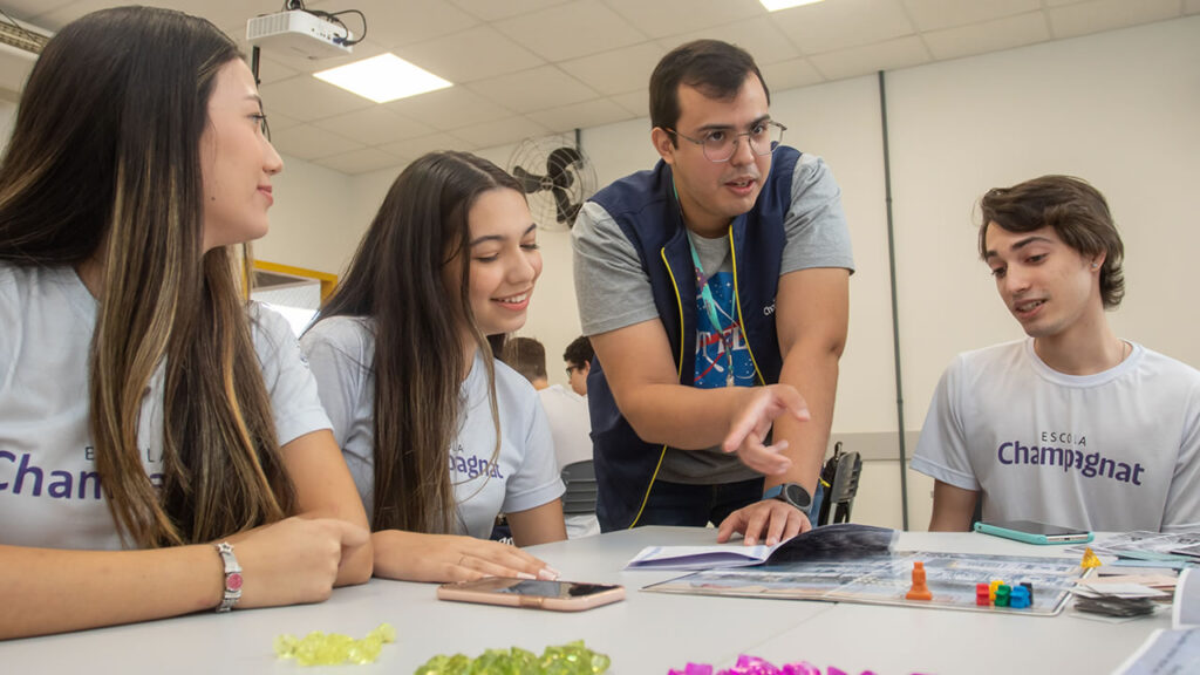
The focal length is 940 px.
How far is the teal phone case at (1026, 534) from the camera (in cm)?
131.7
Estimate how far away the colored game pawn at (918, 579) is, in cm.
83.1
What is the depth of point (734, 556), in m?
1.104
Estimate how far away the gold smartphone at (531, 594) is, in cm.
85.9
